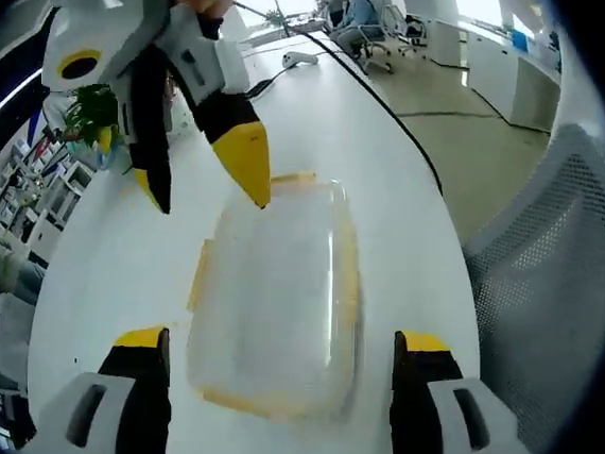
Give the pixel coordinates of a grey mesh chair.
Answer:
(542, 263)

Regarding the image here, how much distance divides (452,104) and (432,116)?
0.40 metres

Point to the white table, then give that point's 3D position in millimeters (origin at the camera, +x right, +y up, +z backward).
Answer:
(320,114), at (35, 205, -373)

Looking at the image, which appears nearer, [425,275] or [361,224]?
[425,275]

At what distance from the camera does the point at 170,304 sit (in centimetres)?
22.7

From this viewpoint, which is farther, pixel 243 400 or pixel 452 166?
pixel 452 166

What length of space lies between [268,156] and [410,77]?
9.432 ft

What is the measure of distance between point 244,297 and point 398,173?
0.23 metres

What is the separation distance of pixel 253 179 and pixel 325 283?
5.05 inches

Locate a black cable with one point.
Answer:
(373,93)

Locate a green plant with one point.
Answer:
[92,119]

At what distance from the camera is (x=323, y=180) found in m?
0.28

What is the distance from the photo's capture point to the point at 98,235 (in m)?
0.38

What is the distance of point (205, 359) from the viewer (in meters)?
0.18

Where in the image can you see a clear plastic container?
[272,305]

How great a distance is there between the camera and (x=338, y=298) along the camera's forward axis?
0.19 metres

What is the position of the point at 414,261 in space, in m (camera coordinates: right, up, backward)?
(0.106, -0.032, -0.192)

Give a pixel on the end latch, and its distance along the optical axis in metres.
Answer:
(293, 181), 0.288 metres

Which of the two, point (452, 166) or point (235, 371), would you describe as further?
point (452, 166)

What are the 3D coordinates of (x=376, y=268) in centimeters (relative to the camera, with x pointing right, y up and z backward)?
(6.9, -3.8, -19.8)

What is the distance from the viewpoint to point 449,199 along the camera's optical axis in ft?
3.59

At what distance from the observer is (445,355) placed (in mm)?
72

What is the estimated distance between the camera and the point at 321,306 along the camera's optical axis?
19.1cm
